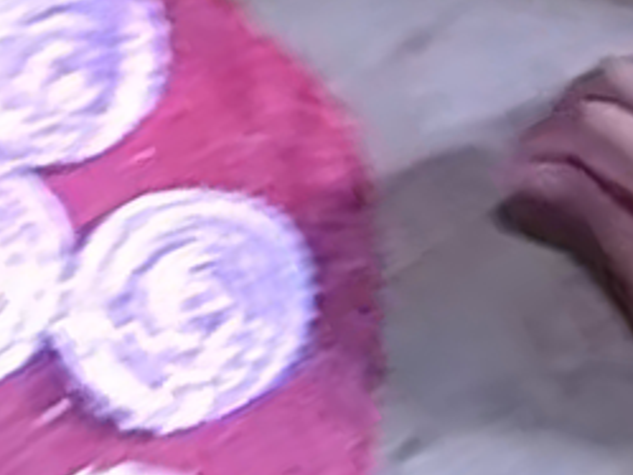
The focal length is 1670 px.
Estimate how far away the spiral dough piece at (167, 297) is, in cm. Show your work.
Edge pixels: (58, 310), (316, 310)
True size ≈ 8.8 cm
Apparent size = 316 - 58 = 258 px
Distance from the camera = focal length · true size / apparent size = 1670 · 8.8 / 258 = 57.0 cm
